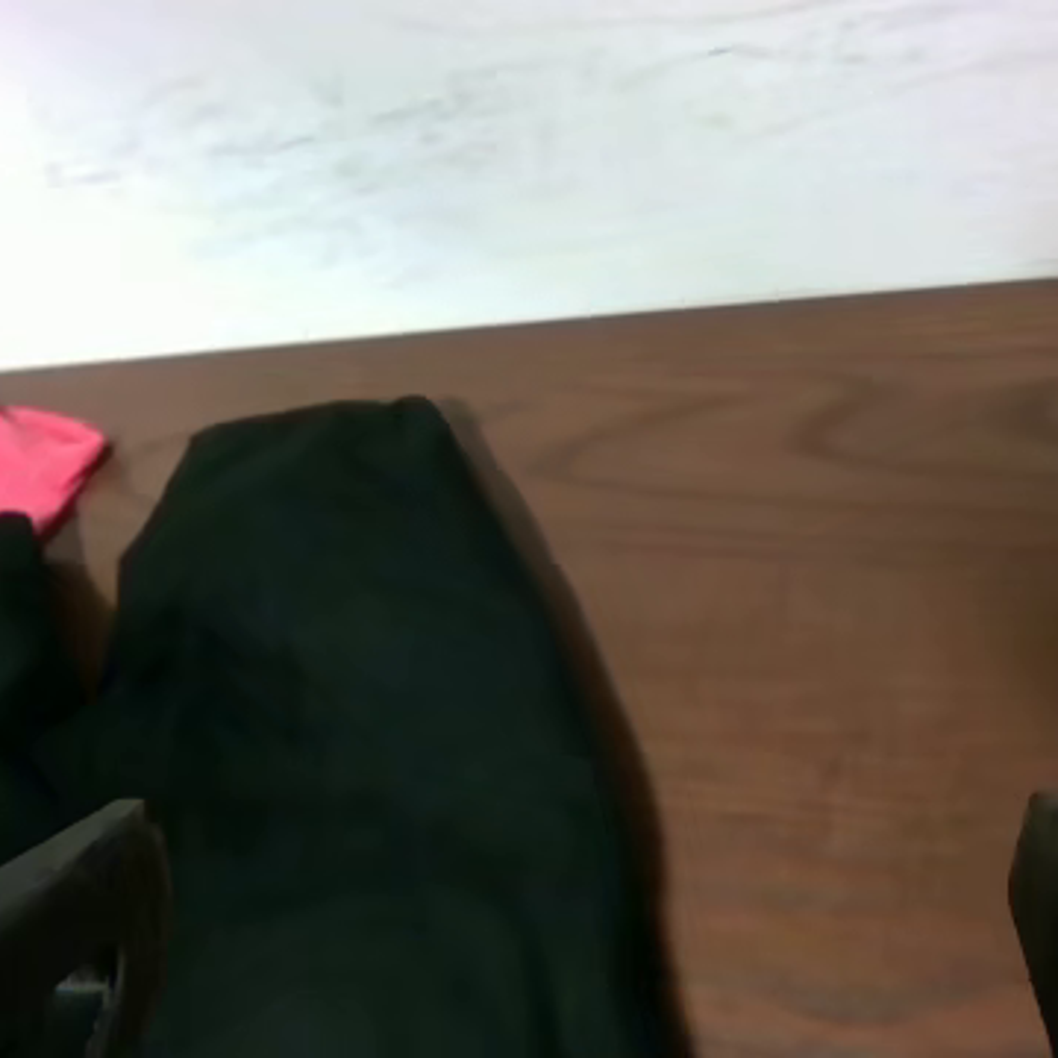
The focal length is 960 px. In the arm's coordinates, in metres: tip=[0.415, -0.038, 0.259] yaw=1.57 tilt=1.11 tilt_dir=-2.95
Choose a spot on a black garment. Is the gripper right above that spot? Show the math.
Black garment: pixel (339, 718)
Spot straight below the gripper: below the picture
Error right in the picture: about -0.212 m
Error up in the picture: about 0.162 m
Picture right, in the arm's axes = (cos(yaw), sin(yaw)) = (cos(1.57), sin(1.57)) = (0.001, 1.000)
Picture up, in the arm's axes = (-sin(yaw), cos(yaw)) = (-1.000, 0.001)
Move = error right * picture right + error up * picture up = -0.212 * (0.001, 1.000) + 0.162 * (-1.000, 0.001) = (-0.162, -0.212) m
New position = tip + move = (0.415, -0.038) + (-0.162, -0.212) = (0.253, -0.250) m
Length of the move = sqrt((-0.162)^2 + (-0.212)^2) = 0.267 m
Lined up (within 0.02 m)? 0.267 >= 0.02, so no
